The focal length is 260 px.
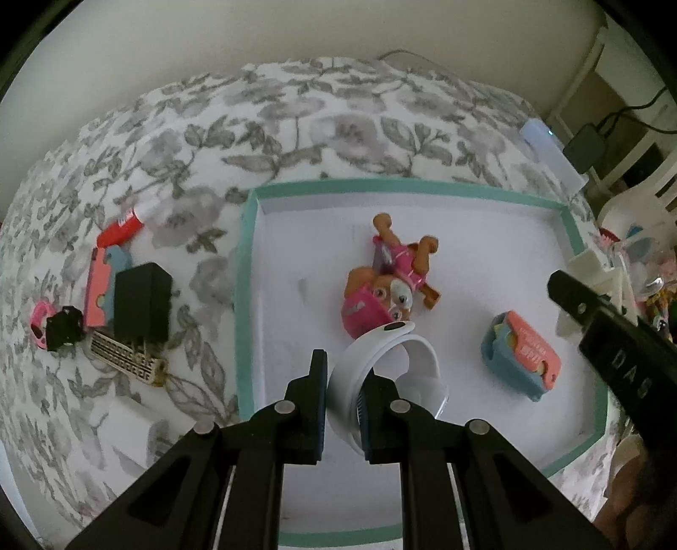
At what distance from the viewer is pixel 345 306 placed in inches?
5.42

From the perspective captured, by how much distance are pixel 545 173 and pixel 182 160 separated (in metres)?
0.425

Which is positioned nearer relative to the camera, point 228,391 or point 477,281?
point 228,391

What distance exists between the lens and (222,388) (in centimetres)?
15.4

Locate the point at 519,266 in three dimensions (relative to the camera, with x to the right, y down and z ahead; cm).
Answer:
(15.7, -2.1, 18.3)

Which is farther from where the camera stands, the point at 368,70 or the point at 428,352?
the point at 368,70

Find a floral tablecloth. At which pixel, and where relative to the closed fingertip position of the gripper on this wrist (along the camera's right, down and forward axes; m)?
(330, 123), offset (-0.006, -0.201, 0.090)

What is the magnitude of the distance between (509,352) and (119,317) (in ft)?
0.879

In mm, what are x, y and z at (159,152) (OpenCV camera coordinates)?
(-201, -157, 213)

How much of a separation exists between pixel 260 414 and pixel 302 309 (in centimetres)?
9.9

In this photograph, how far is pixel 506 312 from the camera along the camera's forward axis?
16.2 cm

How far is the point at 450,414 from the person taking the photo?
0.491 feet

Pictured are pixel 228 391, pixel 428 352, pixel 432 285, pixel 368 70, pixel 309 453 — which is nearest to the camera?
pixel 309 453

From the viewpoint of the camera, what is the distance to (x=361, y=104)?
234mm

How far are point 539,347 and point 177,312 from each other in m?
0.265

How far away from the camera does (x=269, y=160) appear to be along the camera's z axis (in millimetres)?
204

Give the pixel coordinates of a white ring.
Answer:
(381, 364)

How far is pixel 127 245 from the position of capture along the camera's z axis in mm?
180

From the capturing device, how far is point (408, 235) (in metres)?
0.185
